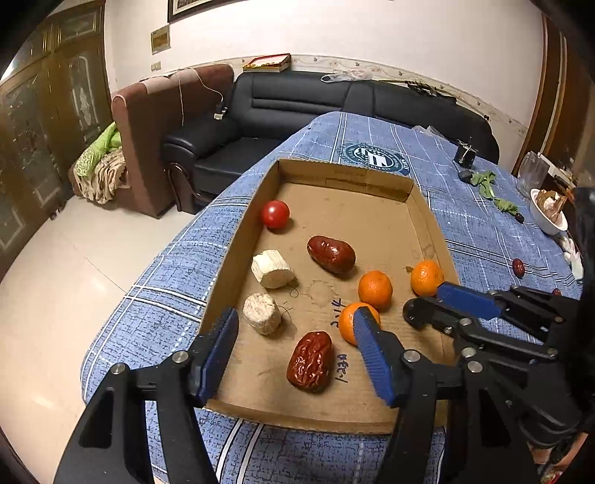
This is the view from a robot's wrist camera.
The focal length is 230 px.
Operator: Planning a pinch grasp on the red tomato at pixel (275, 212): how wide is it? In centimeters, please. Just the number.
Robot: 3.0
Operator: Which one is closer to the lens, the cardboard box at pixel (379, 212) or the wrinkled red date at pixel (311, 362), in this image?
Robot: wrinkled red date
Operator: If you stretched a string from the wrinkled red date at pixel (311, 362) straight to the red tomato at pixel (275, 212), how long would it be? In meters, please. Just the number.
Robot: 0.156
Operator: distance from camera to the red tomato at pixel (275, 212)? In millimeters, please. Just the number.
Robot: 240
